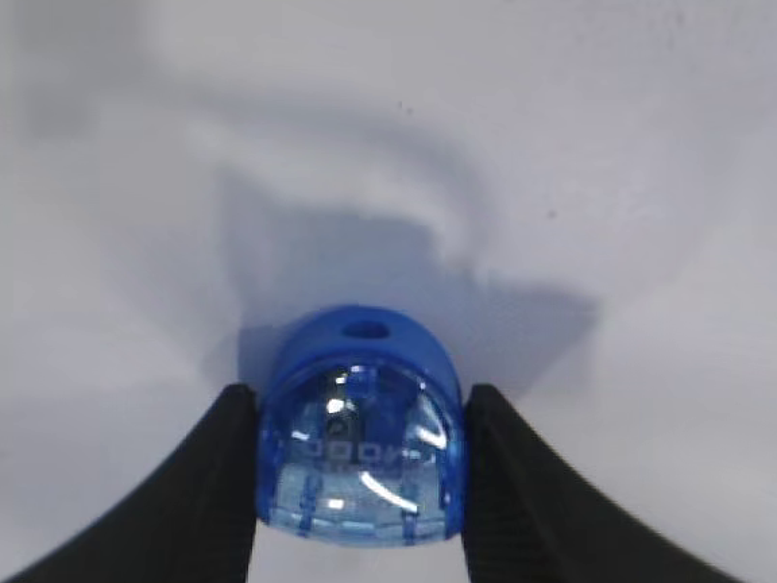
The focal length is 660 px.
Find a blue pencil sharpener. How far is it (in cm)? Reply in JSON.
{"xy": [362, 432], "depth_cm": 10.4}
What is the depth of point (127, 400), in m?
0.124
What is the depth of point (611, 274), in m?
0.116
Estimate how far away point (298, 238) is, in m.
0.114
